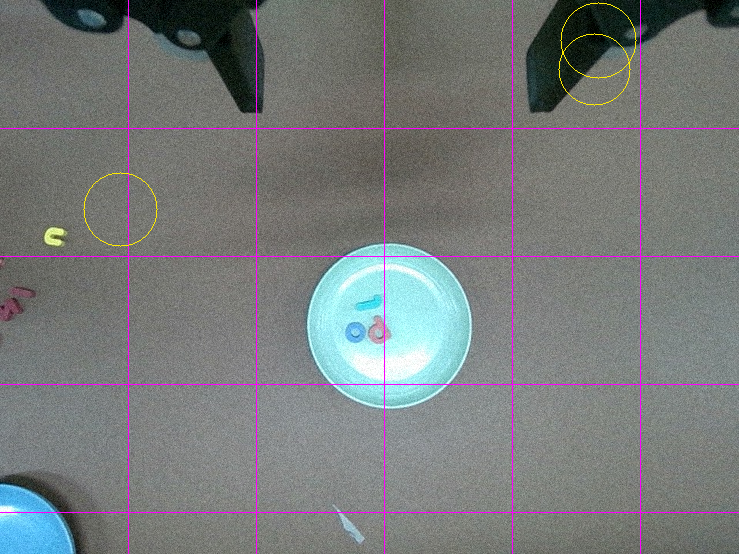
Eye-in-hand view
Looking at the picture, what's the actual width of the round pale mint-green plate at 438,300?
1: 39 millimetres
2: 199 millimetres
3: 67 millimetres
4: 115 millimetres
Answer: 2
